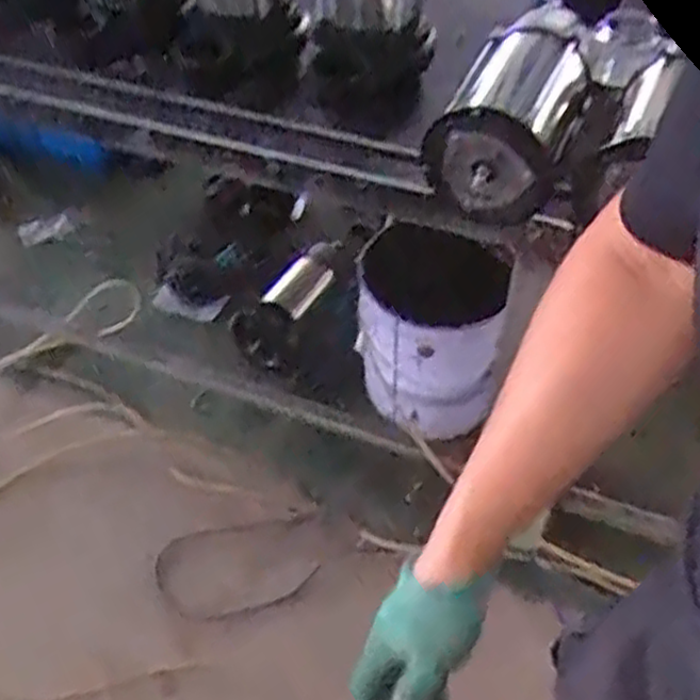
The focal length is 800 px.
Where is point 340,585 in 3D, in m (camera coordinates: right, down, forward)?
(-0.018, 0.437, 1.479)

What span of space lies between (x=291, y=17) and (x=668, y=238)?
72.3cm

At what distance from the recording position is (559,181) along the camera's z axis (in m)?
0.871

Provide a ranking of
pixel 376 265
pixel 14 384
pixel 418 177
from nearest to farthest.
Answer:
pixel 418 177 → pixel 376 265 → pixel 14 384

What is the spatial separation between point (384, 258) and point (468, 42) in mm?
419

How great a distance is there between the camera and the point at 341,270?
188.4 centimetres

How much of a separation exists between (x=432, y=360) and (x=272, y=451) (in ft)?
1.717

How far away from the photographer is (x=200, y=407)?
1.755 meters

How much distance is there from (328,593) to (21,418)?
720mm

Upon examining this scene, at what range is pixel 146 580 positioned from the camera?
1968 mm

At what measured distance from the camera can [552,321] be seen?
1.690 ft

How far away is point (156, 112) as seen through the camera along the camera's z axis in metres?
1.121

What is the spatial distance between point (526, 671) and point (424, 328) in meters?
0.593

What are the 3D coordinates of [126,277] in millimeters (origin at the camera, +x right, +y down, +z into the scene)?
(-515, -166, 1848)

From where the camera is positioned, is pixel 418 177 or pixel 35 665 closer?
pixel 418 177

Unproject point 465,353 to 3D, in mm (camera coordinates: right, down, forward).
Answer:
(210, 6, 1462)

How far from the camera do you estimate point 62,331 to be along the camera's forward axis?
1.838 meters

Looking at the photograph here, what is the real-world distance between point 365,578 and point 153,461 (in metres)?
0.585

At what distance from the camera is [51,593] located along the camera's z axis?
1800 millimetres

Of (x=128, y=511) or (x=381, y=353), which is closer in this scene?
(x=381, y=353)

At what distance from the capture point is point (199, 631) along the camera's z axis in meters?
1.391

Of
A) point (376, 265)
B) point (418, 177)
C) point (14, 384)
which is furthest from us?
point (14, 384)

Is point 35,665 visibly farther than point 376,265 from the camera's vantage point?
Yes
